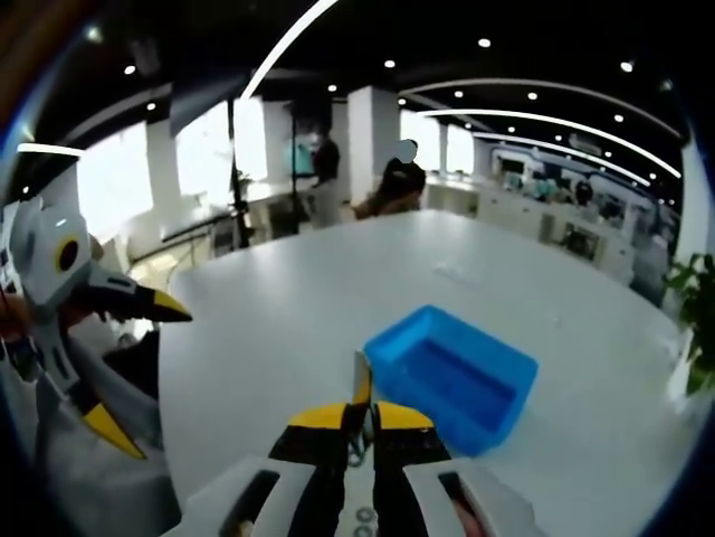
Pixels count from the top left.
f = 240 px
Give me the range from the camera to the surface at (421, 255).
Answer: 59.3 cm
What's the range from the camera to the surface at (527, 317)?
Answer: 35.6 cm
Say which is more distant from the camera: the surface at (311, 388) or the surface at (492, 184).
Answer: The surface at (492, 184)
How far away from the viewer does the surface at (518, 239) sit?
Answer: 75.9 cm
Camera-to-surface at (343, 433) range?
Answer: 7.3 cm
